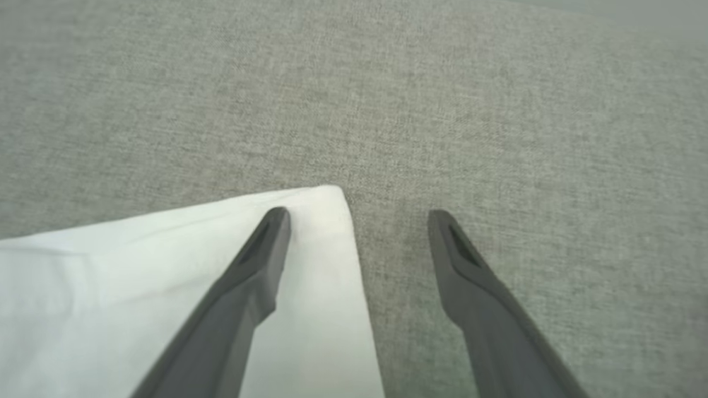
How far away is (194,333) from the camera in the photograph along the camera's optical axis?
0.213 feet

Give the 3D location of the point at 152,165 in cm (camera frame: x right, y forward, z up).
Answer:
(-6.4, 10.9, 1.1)

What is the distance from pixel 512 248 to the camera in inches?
4.30

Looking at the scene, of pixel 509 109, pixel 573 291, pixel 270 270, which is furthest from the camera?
pixel 509 109

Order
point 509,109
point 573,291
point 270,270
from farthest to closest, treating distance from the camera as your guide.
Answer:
point 509,109 > point 573,291 > point 270,270

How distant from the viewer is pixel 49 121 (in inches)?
4.40

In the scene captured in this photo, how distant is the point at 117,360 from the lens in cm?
8.8

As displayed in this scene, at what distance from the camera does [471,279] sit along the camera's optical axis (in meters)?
0.08

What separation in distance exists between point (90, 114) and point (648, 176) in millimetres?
195

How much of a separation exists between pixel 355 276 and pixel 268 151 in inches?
1.92

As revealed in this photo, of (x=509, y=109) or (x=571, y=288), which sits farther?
(x=509, y=109)

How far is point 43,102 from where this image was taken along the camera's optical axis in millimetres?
115

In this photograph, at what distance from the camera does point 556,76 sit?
0.455 feet

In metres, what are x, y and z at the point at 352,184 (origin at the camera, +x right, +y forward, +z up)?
(0.000, 0.112, 0.005)

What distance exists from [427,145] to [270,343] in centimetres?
7.9

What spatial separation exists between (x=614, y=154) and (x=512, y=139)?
38 mm

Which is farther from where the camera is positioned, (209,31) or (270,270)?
(209,31)

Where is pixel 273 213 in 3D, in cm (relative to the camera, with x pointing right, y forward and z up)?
(-2.3, 10.0, -0.4)

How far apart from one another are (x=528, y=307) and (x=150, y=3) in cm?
17.9

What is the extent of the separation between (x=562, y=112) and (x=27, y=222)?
7.19 inches

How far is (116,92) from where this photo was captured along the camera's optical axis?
118 millimetres

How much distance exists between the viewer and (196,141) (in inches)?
4.45

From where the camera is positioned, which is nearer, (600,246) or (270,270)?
(270,270)
